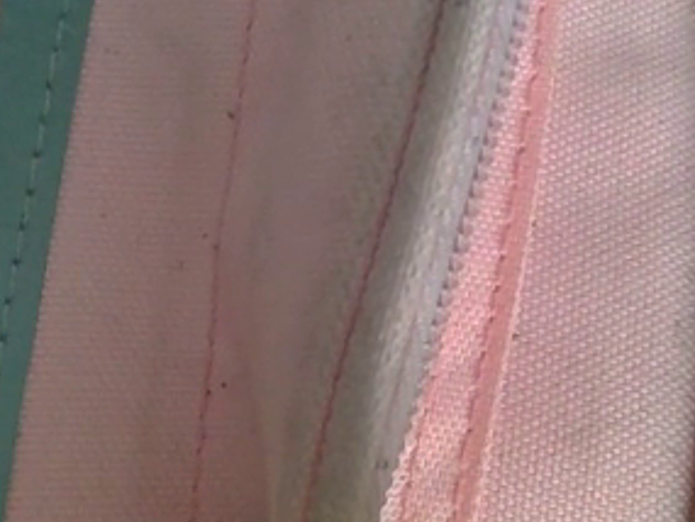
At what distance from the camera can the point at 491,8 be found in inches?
3.22

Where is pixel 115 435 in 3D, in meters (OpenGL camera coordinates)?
(-0.024, -0.018, -0.098)

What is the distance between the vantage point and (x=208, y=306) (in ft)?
0.320

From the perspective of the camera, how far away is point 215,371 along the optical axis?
0.315 feet

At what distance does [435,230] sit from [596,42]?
0.035 m

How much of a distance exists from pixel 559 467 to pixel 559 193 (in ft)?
0.090

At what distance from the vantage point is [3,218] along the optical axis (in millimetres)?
101

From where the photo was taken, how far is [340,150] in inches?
3.34

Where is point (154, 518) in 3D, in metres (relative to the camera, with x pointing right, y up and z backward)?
(-0.020, -0.026, -0.097)

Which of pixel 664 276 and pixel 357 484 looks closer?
pixel 357 484

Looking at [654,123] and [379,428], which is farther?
[654,123]

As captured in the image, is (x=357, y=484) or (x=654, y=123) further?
(x=654, y=123)

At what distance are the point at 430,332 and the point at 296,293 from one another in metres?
0.013

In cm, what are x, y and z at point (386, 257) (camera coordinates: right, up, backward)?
(0.3, 0.0, -7.9)

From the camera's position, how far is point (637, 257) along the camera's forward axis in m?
0.102

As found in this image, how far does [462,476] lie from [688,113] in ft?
0.154

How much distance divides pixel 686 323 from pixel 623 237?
1.1cm

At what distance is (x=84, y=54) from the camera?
0.337 feet

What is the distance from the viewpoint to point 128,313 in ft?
0.326

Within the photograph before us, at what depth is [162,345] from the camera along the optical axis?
0.099m
